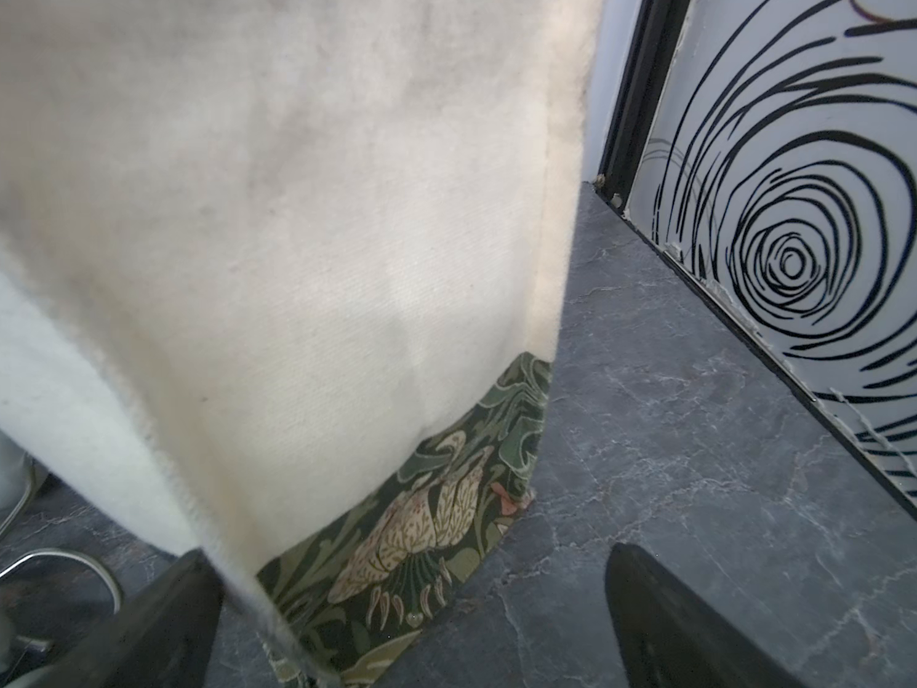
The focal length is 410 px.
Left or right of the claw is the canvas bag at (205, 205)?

Left, judging by the image.

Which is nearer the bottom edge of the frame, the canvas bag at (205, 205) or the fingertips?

The fingertips are nearer the bottom of the frame than the canvas bag at (205, 205).

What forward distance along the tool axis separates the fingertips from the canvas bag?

The canvas bag: 0.5 centimetres.

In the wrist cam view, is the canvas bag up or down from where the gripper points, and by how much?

Moving 7.5 centimetres up aligns it.

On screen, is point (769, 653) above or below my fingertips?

Point (769, 653) appears below the fingertips in the shot.

